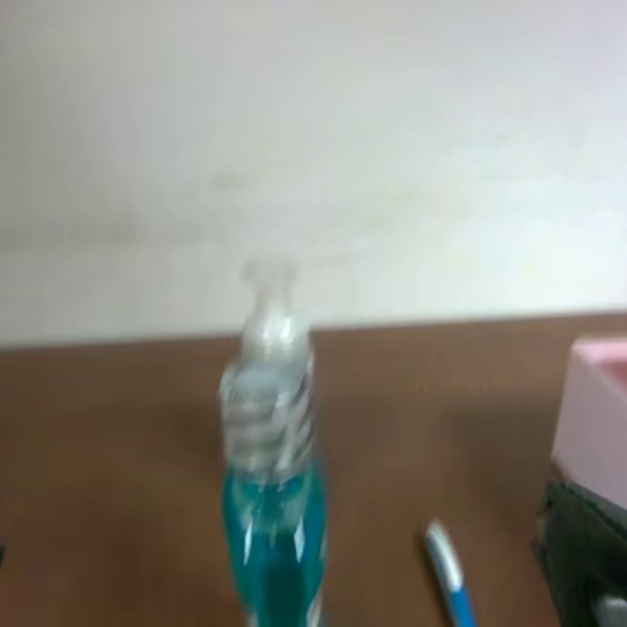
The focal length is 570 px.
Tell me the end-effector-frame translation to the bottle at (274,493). 0.1 centimetres to the right, 6.5 centimetres down and 7.3 centimetres forward
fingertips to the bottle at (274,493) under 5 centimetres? nope
